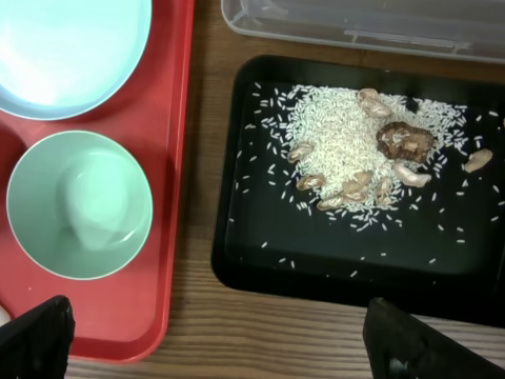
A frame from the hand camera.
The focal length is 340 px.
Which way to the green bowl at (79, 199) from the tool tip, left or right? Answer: Left
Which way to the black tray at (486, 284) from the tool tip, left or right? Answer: Right
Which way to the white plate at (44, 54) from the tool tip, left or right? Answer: Left
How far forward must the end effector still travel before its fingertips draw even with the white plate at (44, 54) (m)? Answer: Approx. 0.252 m
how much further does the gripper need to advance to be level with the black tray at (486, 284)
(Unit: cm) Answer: Approx. 16.8 cm
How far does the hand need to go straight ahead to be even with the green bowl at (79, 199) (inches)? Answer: Approx. 8.2 in
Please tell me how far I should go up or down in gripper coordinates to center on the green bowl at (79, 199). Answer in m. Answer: Down 0.068 m
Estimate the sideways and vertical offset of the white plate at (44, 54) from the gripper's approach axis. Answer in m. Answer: Left 0.156 m, up 0.055 m
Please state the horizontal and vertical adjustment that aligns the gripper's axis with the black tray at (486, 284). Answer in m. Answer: Right 0.239 m, down 0.132 m
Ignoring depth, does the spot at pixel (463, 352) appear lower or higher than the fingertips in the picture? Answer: Lower
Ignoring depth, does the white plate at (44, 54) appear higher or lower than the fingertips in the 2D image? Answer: Higher
